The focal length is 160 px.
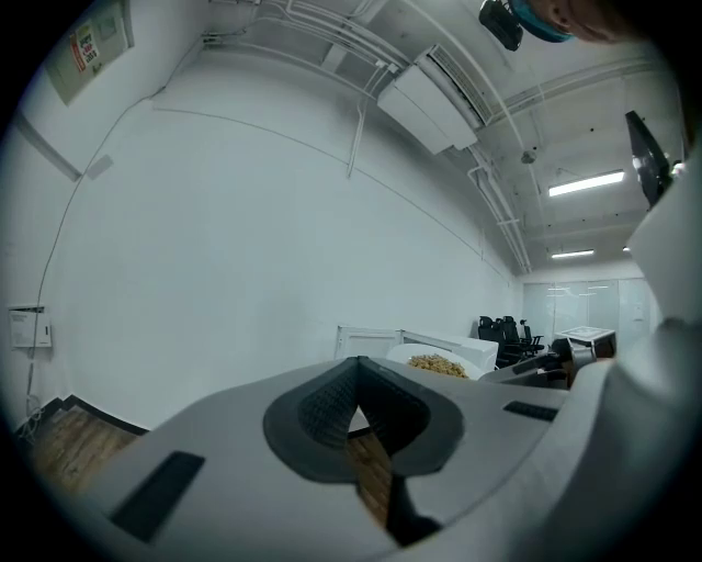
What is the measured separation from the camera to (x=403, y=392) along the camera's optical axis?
0.222 feet

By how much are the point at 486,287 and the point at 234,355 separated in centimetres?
346.9

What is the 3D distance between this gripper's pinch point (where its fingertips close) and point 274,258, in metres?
0.88

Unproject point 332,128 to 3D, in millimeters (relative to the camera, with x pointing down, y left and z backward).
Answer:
(-1211, 167, -1065)

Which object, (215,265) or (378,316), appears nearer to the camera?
(215,265)

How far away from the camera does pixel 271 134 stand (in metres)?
0.82

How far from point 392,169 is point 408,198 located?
0.32m

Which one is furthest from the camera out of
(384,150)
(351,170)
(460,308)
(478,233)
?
(478,233)

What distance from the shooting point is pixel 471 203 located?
2.34m

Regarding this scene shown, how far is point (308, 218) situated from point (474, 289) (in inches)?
97.36

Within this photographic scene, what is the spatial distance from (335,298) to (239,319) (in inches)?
21.93

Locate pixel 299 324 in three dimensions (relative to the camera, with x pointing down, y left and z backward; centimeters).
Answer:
(26.3, 30.6, -90.5)

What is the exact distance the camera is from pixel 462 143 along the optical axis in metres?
1.24

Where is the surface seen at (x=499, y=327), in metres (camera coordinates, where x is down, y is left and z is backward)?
(0.924, -2.739, -2.445)

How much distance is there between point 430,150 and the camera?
4.775 feet

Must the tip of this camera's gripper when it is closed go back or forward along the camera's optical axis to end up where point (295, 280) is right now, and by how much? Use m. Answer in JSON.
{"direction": "forward", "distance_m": 0.797}

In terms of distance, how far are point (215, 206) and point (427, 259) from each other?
170.3cm

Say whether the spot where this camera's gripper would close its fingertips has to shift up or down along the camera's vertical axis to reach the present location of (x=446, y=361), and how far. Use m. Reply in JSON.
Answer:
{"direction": "down", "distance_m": 0.064}

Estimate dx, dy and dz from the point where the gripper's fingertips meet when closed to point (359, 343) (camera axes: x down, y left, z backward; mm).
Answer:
(249, -19, -634)

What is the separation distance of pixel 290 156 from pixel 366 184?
607 mm

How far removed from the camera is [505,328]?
8.526 feet

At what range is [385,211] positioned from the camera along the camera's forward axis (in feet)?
4.23

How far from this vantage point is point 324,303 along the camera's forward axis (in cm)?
98.8

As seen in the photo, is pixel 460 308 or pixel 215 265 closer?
pixel 215 265

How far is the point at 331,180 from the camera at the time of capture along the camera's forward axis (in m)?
1.05

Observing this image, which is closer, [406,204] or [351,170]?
[351,170]

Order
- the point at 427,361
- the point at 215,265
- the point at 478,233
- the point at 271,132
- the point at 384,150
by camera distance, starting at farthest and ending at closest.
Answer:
the point at 478,233
the point at 384,150
the point at 271,132
the point at 215,265
the point at 427,361
